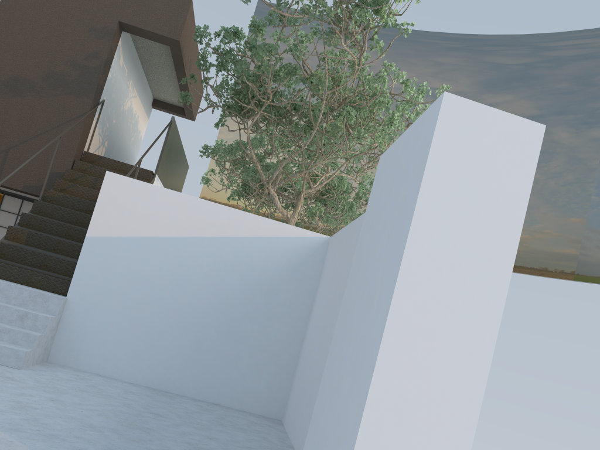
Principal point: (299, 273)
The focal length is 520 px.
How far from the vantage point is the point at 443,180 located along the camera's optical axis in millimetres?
2210

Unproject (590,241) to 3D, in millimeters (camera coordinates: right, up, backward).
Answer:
(9109, 1029, -16231)

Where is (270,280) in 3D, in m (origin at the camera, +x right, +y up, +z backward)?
(-0.34, -0.08, -6.12)

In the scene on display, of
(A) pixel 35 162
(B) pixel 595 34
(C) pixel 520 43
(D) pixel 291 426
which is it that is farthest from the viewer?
(C) pixel 520 43

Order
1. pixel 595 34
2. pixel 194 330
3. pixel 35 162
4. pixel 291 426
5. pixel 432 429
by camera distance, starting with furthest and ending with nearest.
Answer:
pixel 595 34 > pixel 35 162 > pixel 194 330 > pixel 291 426 > pixel 432 429

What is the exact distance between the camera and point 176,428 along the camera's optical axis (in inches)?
173

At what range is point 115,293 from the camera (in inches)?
231

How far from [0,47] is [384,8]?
5892 millimetres

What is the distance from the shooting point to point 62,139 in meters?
7.97

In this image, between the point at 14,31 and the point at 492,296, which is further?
the point at 14,31

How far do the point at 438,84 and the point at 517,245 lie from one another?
19567 mm

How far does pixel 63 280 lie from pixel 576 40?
62.8 feet

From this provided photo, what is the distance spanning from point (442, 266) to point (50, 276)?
202 inches

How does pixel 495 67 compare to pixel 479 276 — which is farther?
pixel 495 67

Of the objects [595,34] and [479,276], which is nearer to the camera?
[479,276]

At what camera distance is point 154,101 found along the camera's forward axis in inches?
459

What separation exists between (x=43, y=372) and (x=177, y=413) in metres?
1.44

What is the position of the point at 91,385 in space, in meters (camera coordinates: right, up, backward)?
(-2.07, -1.11, -5.12)

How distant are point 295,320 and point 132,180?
2496 millimetres

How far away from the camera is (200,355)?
596 centimetres

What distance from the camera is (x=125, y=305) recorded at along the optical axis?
5880 millimetres

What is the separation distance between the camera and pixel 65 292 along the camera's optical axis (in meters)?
5.97

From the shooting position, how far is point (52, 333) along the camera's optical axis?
563cm
